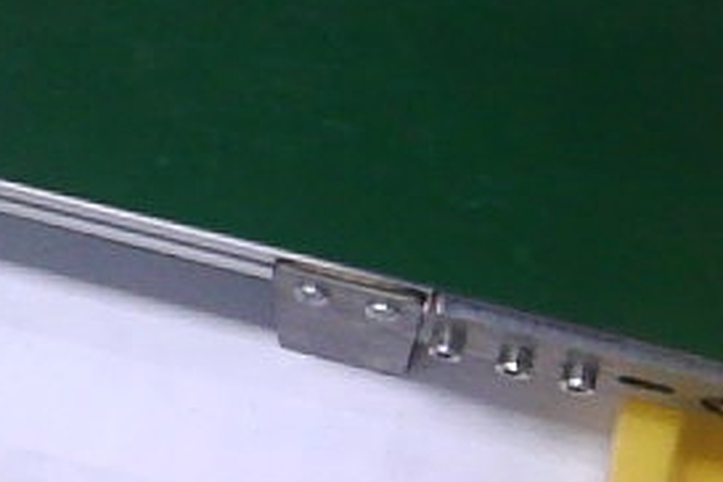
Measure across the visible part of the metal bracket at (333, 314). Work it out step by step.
Physical size ≈ 3.3 cm
Endpoints: (276, 301), (416, 333)
Size in pixels = √((416 - 276)² + (333 - 301)²) = 144 px
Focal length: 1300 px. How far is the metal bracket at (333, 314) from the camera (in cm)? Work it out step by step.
Depth = focal length × physical size / size in pixels = 1300 × 3.3 / 144 = 29.8 cm
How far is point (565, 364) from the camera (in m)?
0.275
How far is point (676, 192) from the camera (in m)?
0.278
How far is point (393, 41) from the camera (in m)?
0.290
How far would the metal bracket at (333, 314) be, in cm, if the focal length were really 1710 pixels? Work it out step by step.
Depth = focal length × physical size / size in pixels = 1710 × 3.3 / 144 = 39.2 cm
